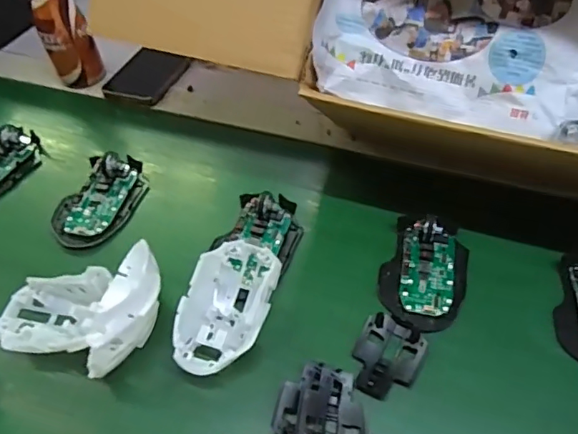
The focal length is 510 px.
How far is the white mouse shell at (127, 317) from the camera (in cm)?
40.1
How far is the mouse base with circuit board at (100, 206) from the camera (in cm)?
51.2
